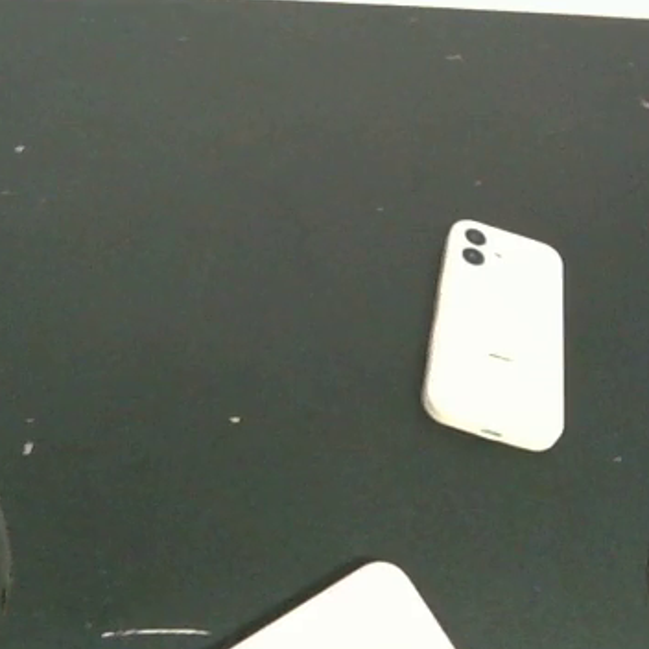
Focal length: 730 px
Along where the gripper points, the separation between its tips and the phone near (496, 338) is 29.0 cm.
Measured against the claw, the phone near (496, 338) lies right.
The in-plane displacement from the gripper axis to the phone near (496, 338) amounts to 9.4 cm right and 13.6 cm down.
